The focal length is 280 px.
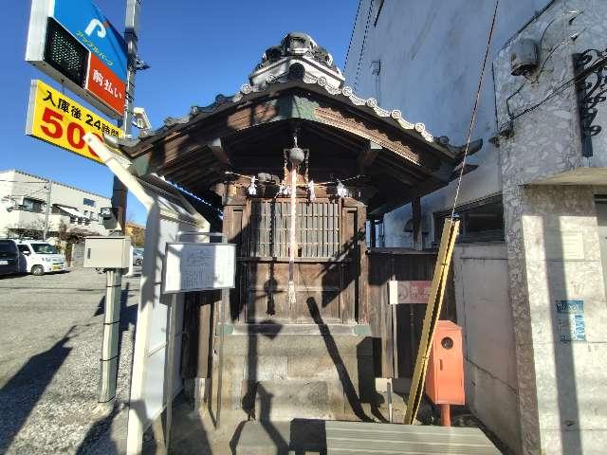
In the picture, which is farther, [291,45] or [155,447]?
[291,45]

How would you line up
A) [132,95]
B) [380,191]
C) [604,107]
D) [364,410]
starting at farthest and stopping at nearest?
[380,191] > [132,95] > [364,410] > [604,107]

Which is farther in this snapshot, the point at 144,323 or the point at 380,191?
the point at 380,191

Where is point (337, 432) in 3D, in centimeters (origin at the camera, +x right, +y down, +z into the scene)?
(42, 257, 352)

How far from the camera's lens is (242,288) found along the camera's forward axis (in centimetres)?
589

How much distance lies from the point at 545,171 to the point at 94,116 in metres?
7.82

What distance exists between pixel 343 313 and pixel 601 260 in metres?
4.13

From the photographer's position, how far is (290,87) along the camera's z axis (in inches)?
189

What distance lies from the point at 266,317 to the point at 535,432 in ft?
14.9

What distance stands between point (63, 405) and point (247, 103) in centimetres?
674

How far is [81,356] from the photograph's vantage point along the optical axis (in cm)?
775

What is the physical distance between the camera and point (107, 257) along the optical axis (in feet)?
18.1

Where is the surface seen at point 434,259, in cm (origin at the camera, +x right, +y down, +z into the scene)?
(286, 69, 614)

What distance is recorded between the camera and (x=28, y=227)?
32281 millimetres

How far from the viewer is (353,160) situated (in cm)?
618

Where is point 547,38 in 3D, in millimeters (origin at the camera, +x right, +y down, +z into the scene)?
(3490, -2704, 4027)

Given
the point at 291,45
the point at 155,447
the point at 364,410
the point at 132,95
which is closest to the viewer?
the point at 155,447

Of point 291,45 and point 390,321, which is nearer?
point 390,321

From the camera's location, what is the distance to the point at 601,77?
11.2 ft

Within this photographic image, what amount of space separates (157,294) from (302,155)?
3434 mm

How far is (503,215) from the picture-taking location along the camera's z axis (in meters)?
4.86

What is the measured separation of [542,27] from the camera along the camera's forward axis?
412cm

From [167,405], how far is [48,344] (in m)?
6.98
